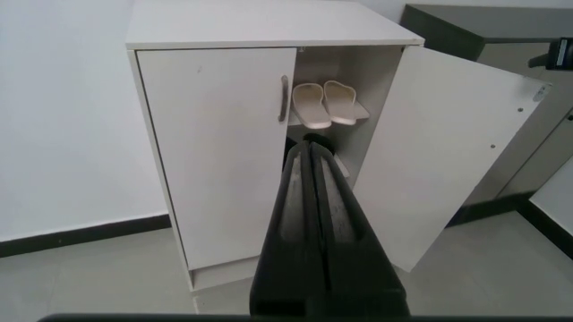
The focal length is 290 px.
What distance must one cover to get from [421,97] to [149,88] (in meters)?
0.51

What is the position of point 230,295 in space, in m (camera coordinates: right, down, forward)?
(-0.176, 0.425, 0.937)

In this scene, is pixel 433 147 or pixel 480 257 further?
pixel 480 257

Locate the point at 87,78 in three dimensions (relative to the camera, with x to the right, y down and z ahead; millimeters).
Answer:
(-462, -199, 678)

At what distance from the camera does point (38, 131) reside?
0.73m

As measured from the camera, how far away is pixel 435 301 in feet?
3.33

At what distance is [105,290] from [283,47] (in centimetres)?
91.2

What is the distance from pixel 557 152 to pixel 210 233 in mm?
1301

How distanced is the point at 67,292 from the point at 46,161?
1.357 ft

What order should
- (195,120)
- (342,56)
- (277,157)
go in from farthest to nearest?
(342,56) > (277,157) > (195,120)

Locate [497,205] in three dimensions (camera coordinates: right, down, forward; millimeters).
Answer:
(916, 180, 1250)

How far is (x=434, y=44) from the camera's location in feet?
2.37

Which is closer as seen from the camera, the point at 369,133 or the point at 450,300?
the point at 369,133

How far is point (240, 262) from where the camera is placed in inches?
38.89

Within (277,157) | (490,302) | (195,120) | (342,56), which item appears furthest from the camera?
(490,302)

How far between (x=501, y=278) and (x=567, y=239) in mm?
420

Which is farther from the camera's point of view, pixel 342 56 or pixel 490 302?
pixel 490 302

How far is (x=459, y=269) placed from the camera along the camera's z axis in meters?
1.11

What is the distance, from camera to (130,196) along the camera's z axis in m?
0.94

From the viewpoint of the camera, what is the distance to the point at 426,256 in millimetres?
1116

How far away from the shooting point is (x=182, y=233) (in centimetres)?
68.8

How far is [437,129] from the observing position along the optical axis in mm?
621

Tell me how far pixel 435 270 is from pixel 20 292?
137.8cm
